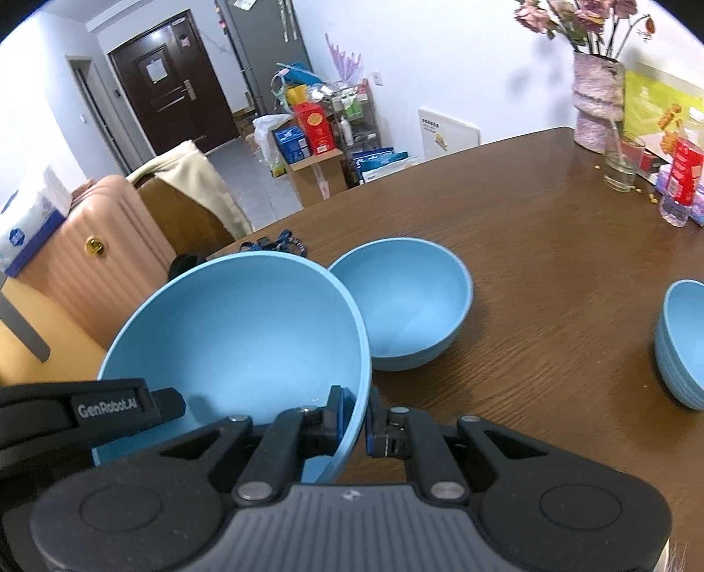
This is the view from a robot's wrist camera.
What's the camera depth reading for the spot at pixel (446, 385)? Measure in cm.
30.5 cm
If you stretched a string from the spot at pixel (256, 71) straight to the spot at pixel (531, 372), how long would it be? Measure in cm.
296.2 cm
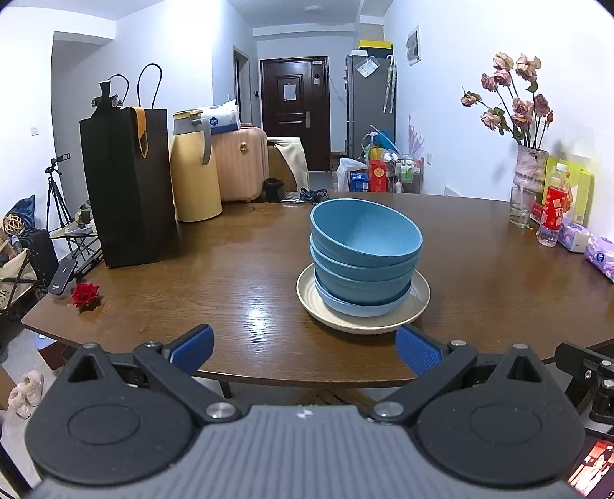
What's the camera depth reading for the spot at pixel (159, 427)? Measure in cm.
4.8 cm
If you stretched a string from the spot at pixel (151, 79) straight to the spot at pixel (159, 427), how long would it be? Measure in cm.
360.0 cm
